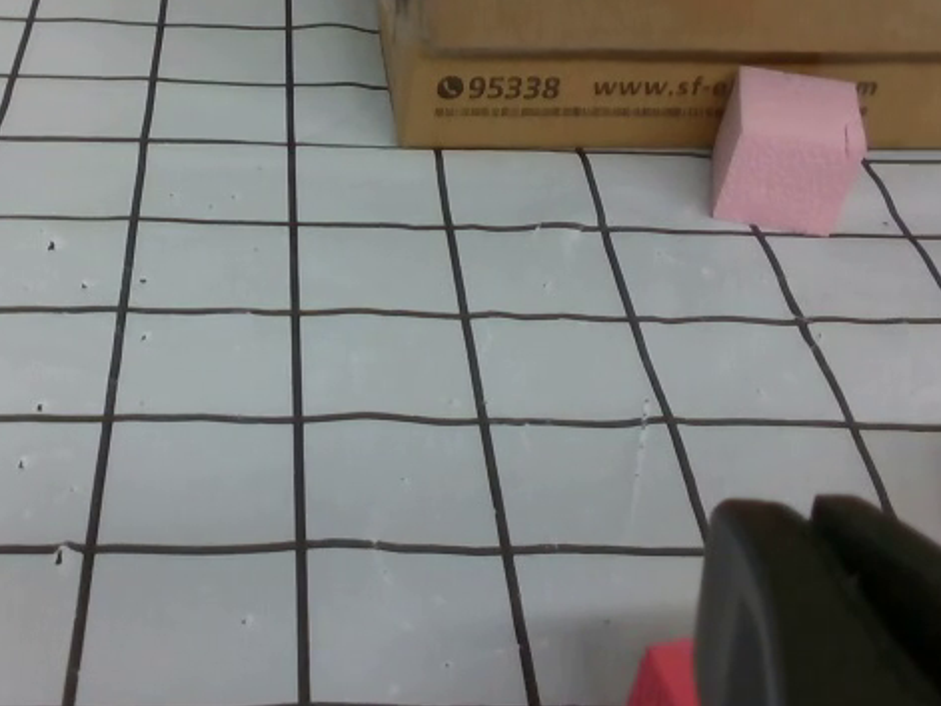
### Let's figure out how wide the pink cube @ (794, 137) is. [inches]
1.7 in.

